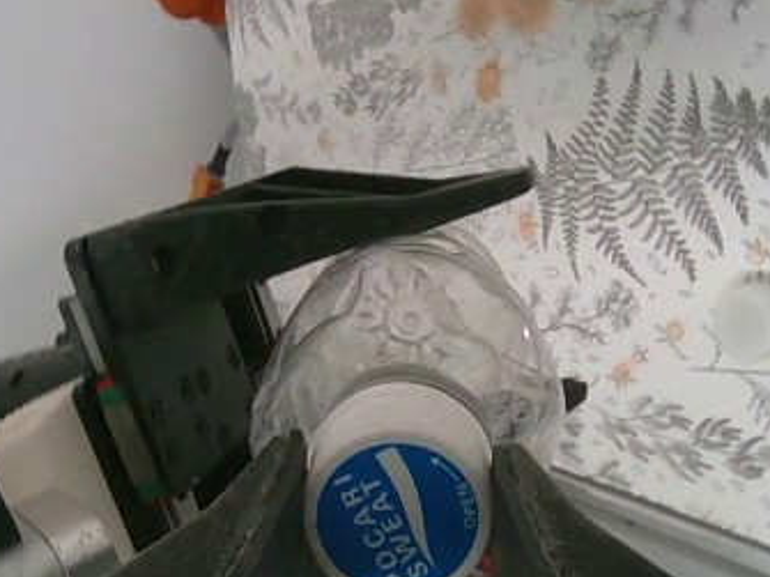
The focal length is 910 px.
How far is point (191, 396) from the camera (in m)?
0.21
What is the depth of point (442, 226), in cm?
24.2
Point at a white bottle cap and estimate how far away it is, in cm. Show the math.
Position in the image: (755, 327)
Edges: (755, 279), (755, 362)
Span in pixels = 362 - 279 = 83 px
Real span: about 3.5 cm
Distance from the camera = focal length * real span / span in pixels = 910 * 3.5 / 83 = 38.4 cm
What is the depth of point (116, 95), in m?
0.77
